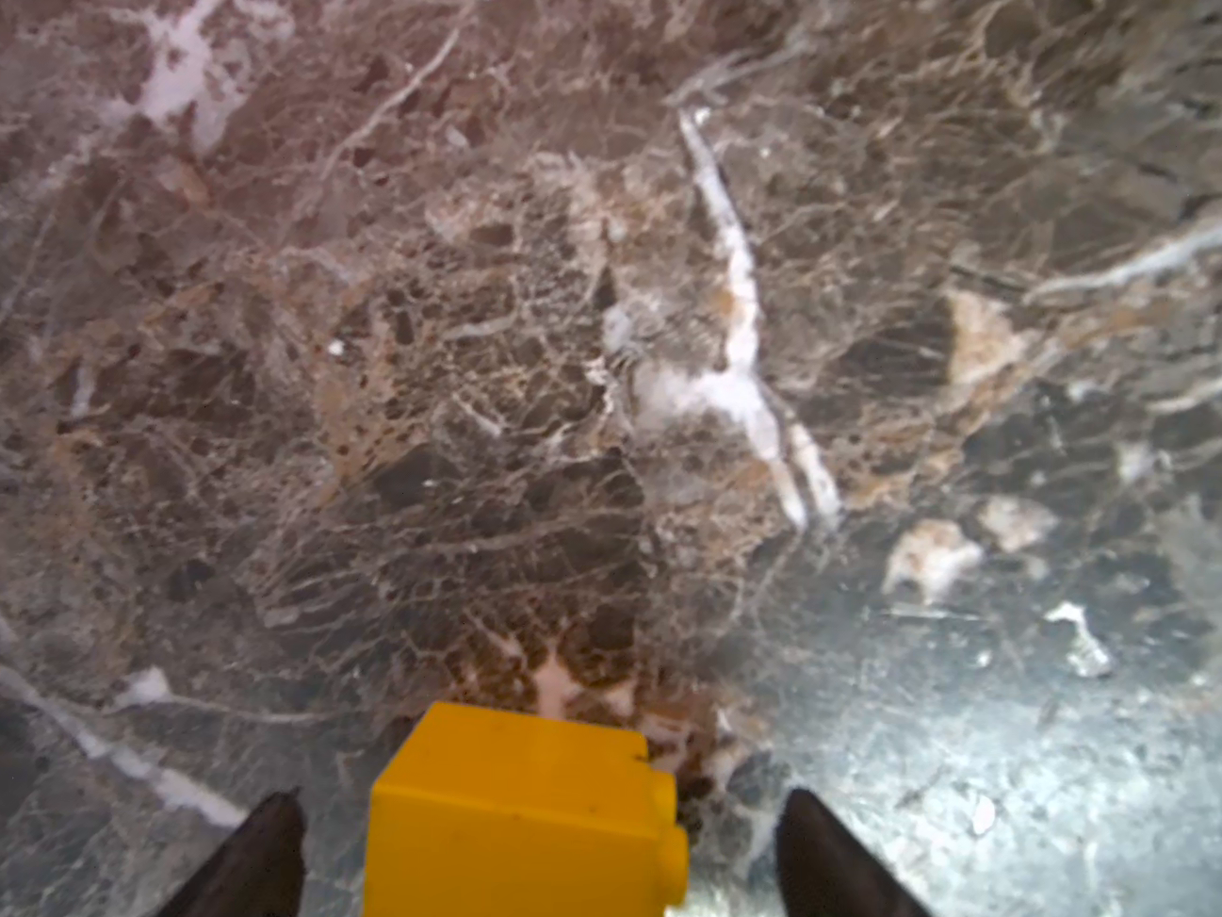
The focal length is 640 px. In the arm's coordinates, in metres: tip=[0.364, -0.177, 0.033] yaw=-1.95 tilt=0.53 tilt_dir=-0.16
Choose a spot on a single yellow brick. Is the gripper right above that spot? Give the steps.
Single yellow brick: at (514, 881)
Where the gripper would land: (527, 829)
Offset right in the picture ≈ -0.001 m
Offset up in the picture ≈ -0.001 m
Picture right, in the arm's axes = (cos(yaw), sin(yaw)) = (cos(-1.95), sin(-1.95)) = (-0.370, -0.929)
Picture up, in the arm's axes = (-sin(yaw), cos(yaw)) = (0.929, -0.370)
Move = offset right × picture right + offset up × picture up = -0.001 × (-0.370, -0.929) + (-0.001) × (0.929, -0.370) = (-0.001, 0.001) m
Target = tip + move = (0.364, -0.177) + (-0.001, 0.001) = (0.363, -0.176) m
Length of the move = √((-0.001)² + 0.001²) = 0.001 m
Lined up (within 0.02 m)? 0.001 < 0.02, so yes
